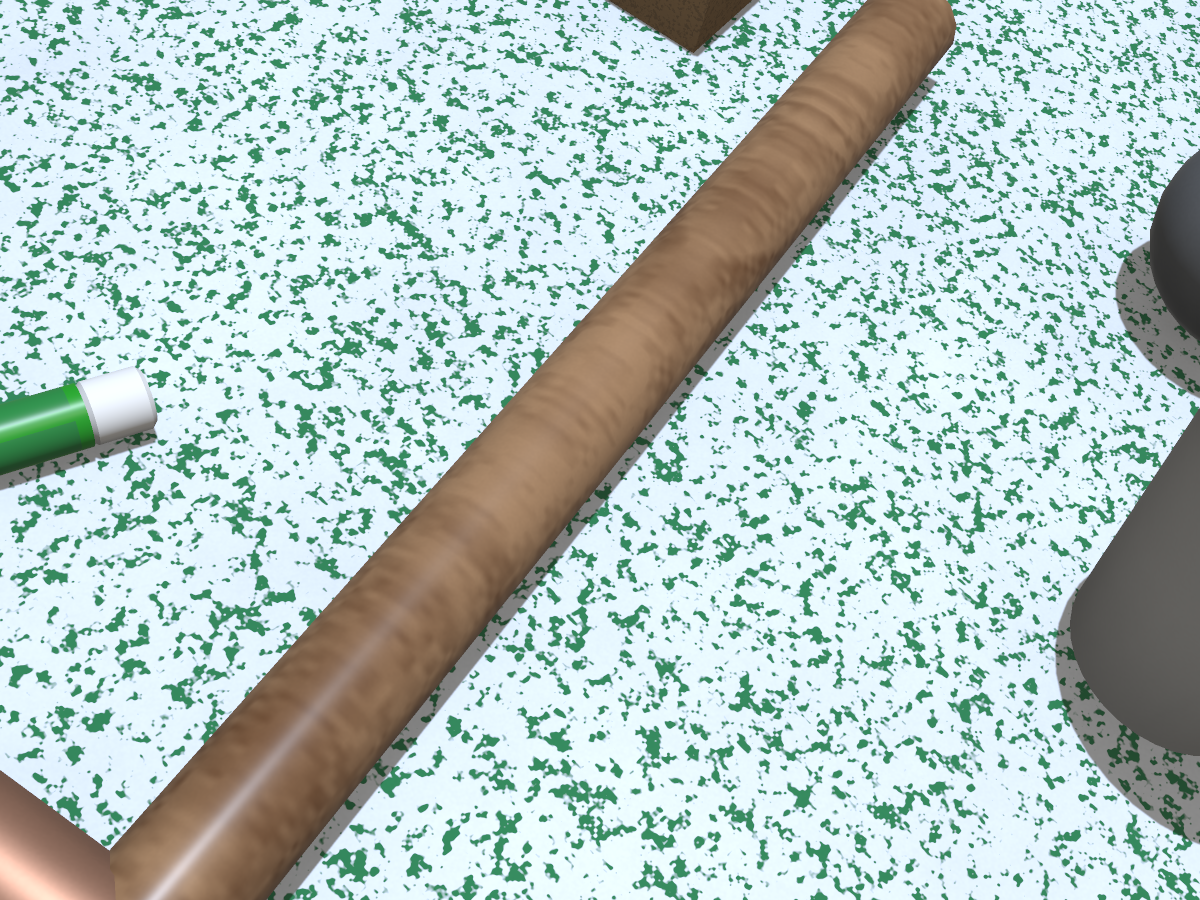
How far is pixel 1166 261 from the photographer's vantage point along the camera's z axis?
1.195 ft

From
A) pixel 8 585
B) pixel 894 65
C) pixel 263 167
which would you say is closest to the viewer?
pixel 8 585

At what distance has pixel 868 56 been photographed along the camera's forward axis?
383mm

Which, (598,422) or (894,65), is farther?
(894,65)

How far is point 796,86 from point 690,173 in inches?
1.28

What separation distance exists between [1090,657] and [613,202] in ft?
0.492

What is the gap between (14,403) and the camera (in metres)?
0.300

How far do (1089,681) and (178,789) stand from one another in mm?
182

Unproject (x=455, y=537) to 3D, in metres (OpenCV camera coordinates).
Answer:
(-0.026, 0.016, 0.286)

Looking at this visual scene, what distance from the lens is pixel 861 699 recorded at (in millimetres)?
312

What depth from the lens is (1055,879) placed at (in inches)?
11.74

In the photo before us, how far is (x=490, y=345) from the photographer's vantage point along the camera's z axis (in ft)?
1.129

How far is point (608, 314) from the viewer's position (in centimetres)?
32.4

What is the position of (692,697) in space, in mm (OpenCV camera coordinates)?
(18, 48, 305)

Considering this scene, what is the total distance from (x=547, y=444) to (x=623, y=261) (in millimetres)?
78

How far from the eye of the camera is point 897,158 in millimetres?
402

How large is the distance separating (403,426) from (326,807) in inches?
3.65

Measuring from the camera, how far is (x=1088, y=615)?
0.321m

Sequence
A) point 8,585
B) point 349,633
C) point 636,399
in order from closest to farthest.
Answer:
point 349,633 → point 8,585 → point 636,399

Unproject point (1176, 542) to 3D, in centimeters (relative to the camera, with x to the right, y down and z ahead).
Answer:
(10.4, 1.7, 28.4)

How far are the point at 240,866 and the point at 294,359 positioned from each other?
12.0 cm

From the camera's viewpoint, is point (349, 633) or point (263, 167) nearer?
point (349, 633)
